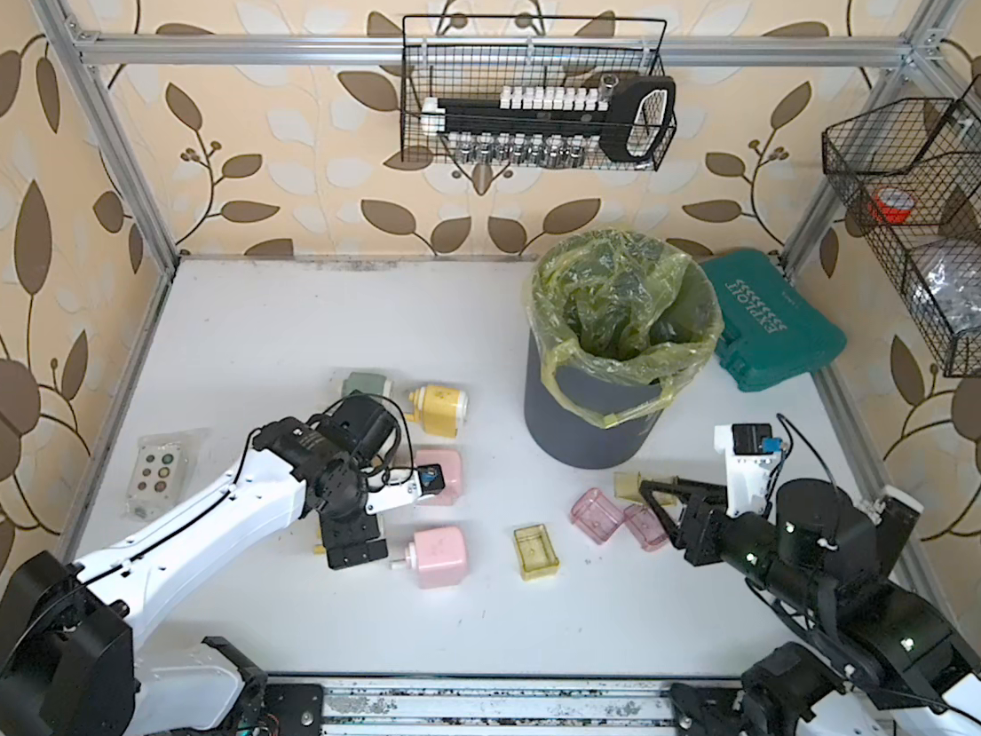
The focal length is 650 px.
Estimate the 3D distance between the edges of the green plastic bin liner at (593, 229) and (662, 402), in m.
0.240
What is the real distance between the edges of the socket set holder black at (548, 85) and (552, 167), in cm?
11.3
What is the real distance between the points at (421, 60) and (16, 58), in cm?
53.0
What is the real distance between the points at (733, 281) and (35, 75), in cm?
111.0
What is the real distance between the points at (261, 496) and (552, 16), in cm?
74.3
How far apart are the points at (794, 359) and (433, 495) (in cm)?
65.4
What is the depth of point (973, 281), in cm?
74.7
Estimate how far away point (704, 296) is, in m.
0.802
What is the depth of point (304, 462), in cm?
57.8
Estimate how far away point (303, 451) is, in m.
0.587
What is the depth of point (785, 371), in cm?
103.5
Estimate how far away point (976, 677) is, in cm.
49.1
